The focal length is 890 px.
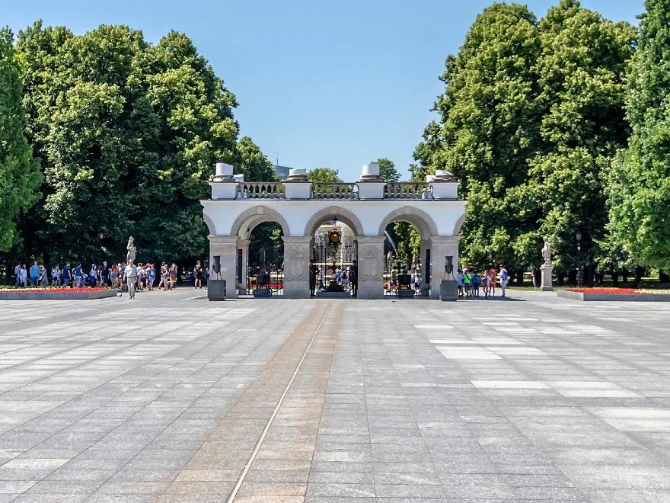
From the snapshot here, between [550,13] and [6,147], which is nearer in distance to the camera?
[6,147]

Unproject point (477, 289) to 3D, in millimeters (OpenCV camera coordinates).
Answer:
(7350, 1941, 45834)

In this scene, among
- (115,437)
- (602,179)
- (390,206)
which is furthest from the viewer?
(602,179)

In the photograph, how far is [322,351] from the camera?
618 inches

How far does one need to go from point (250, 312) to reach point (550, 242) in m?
26.5

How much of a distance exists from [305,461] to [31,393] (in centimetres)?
497

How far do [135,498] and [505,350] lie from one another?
11.2 m

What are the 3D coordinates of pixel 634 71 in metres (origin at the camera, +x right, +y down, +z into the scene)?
(15.53, -9.33, 45.86)

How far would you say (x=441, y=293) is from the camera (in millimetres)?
39888

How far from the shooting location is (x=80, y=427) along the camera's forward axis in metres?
8.57

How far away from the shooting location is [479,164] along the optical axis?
5538cm

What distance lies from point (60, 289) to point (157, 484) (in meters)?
36.1

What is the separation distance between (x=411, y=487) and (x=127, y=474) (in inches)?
83.6

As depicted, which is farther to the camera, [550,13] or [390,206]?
[550,13]

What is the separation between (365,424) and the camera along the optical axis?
8.70m

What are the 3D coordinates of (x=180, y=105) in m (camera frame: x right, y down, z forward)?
(-10.29, -9.69, 59.87)

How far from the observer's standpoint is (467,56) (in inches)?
2443

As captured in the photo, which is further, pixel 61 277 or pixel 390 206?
pixel 61 277

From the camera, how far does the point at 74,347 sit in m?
16.6

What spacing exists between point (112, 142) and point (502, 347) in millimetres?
42103

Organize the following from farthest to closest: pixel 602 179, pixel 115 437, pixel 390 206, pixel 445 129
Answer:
pixel 445 129 > pixel 602 179 > pixel 390 206 > pixel 115 437

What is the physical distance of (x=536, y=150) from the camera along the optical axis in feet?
177

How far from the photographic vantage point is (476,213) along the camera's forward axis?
54.6 m
